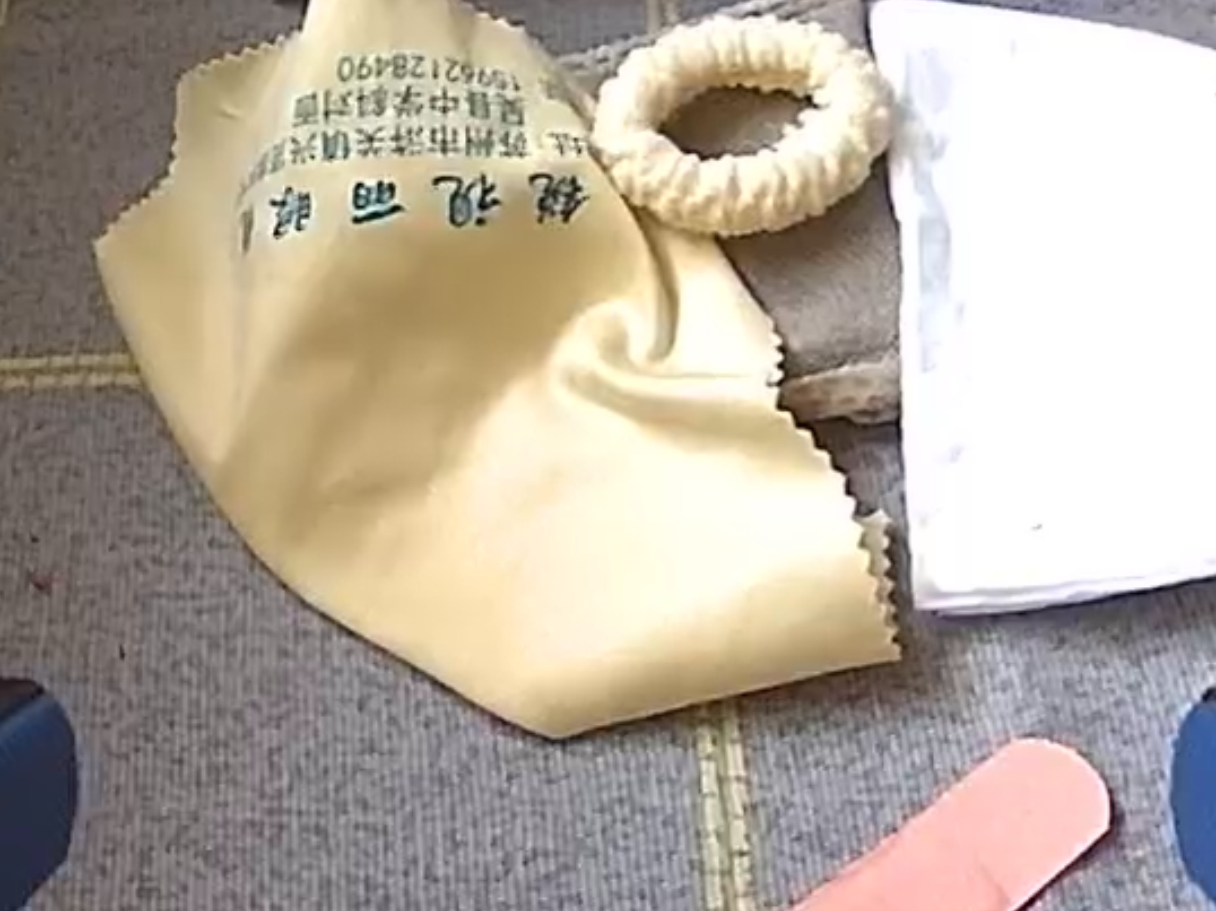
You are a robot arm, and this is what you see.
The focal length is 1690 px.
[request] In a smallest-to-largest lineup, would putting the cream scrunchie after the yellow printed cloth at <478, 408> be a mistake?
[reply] Yes
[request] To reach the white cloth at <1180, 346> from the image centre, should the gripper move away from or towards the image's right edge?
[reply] Towards
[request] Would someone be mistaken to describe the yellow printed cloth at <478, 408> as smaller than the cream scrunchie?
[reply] Yes
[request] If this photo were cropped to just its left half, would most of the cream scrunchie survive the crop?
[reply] No
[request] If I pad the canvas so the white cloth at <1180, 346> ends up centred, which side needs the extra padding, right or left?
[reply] Right
